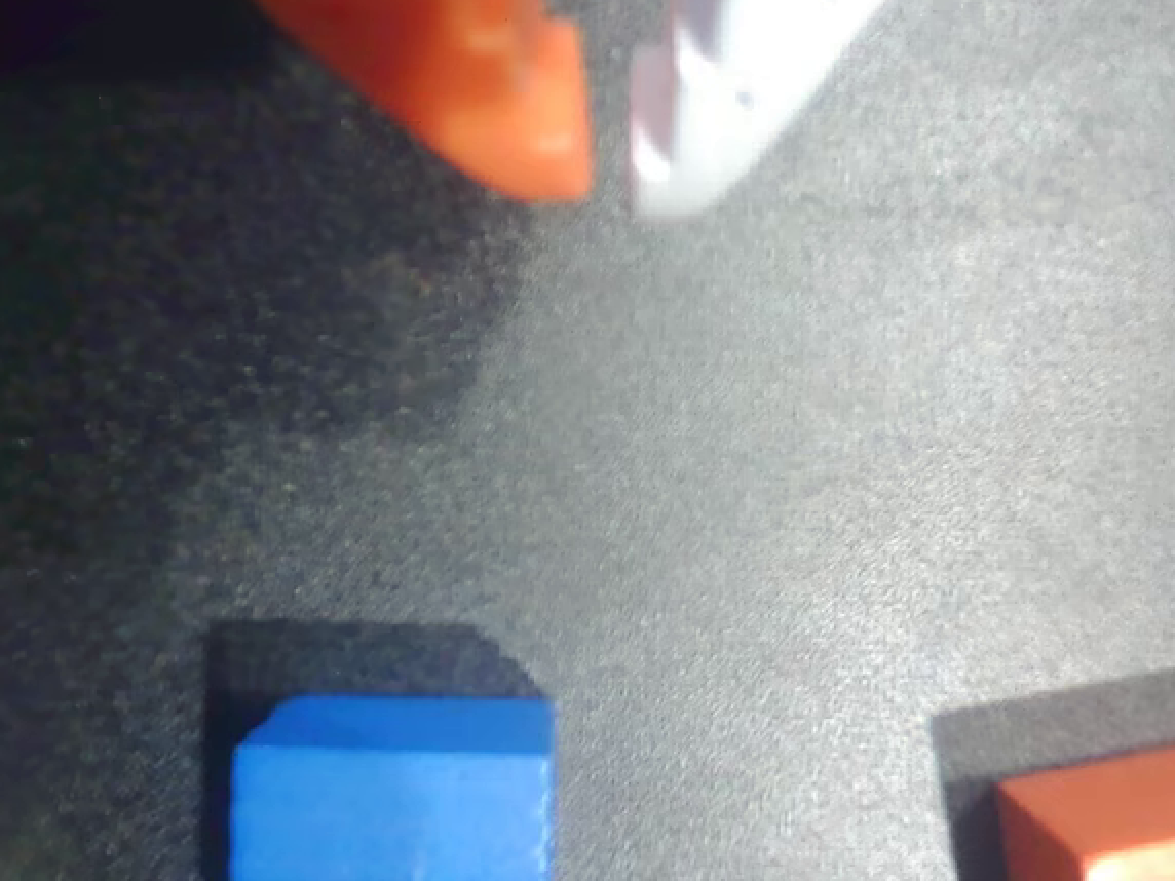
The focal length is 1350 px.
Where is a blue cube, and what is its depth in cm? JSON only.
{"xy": [354, 787], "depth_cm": 14.8}
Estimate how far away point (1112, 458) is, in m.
0.18
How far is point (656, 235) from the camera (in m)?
0.18
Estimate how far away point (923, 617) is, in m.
0.18
